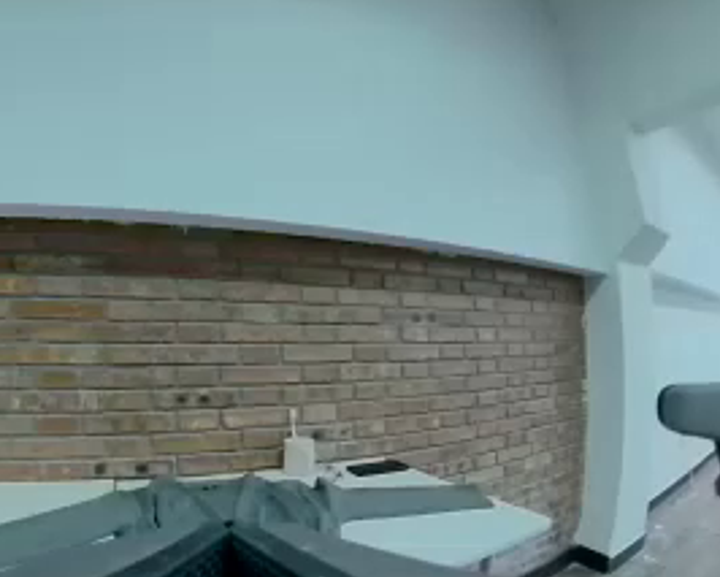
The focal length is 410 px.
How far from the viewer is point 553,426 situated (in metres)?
1.815

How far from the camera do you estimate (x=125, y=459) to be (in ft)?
2.745

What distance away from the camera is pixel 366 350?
1289mm

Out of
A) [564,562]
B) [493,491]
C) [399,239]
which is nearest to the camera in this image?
[399,239]

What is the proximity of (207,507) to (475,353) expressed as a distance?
44.11 inches

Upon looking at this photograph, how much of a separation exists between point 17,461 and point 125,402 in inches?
12.50

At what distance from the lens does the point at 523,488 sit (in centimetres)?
165.9

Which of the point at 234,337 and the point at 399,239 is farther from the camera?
the point at 399,239

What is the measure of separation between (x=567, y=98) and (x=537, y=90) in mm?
289

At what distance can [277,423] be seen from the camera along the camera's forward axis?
1.086 metres

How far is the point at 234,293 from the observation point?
42.23 inches

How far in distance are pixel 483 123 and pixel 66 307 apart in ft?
5.138

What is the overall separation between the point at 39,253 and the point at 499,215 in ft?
4.885

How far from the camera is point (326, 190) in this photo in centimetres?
112.5

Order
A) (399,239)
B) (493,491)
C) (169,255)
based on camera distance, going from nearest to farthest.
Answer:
(169,255) → (399,239) → (493,491)

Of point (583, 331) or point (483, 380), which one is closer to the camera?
point (483, 380)

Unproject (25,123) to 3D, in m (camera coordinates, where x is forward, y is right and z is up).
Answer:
(0.701, -0.735, 0.416)

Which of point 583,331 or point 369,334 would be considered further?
point 583,331

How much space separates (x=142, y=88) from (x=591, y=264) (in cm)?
191.3

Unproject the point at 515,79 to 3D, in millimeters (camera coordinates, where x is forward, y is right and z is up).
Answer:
(1796, 726, 914)

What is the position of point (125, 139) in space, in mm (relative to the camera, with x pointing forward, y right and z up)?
(835, -531, 374)

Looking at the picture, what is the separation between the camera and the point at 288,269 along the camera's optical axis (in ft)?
3.865

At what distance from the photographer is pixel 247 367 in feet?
3.485
